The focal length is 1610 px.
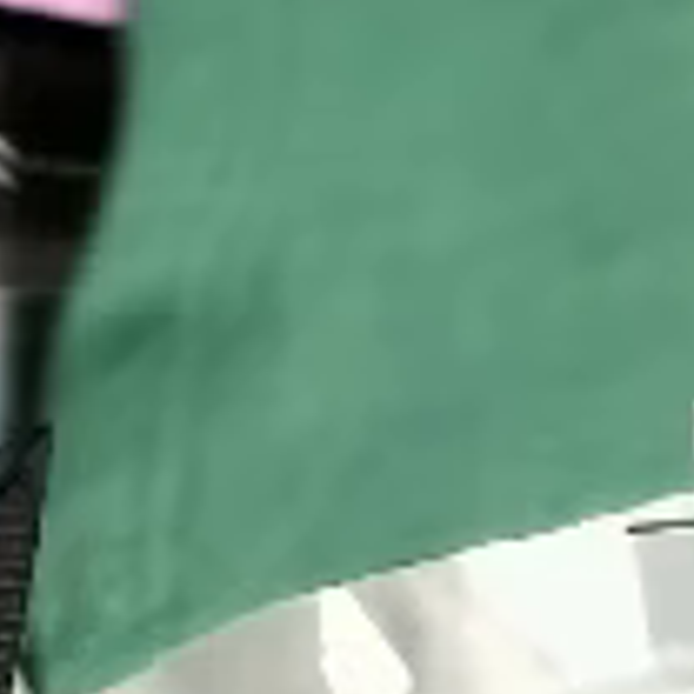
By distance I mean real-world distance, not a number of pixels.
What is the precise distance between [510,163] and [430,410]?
4.3 cm

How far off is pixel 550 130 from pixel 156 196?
6.7 cm

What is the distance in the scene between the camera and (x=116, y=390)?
0.699 feet

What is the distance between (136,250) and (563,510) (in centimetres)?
11.9

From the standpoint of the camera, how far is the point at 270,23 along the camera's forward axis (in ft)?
0.652

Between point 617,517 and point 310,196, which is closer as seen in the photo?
point 310,196

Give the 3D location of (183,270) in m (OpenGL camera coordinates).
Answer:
(-0.021, 0.010, -0.209)

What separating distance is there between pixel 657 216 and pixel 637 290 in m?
0.014

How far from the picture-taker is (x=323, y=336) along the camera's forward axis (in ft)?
0.758

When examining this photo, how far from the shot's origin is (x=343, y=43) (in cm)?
20.7

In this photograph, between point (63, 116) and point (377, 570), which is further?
point (377, 570)

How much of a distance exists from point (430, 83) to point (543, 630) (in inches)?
5.11

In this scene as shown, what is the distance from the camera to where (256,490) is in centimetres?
24.0

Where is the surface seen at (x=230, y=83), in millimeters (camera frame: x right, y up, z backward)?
(-15, 33, -200)

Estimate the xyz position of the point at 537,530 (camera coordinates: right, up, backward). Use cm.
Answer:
(3.4, -3.3, -29.1)

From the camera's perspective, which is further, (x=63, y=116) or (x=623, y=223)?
(x=623, y=223)

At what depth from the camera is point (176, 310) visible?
212mm

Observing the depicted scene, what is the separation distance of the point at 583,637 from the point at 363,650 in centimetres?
6.0

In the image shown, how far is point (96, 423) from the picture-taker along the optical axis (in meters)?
0.214

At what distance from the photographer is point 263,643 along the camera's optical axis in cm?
26.1

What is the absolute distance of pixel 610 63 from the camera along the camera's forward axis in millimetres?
238
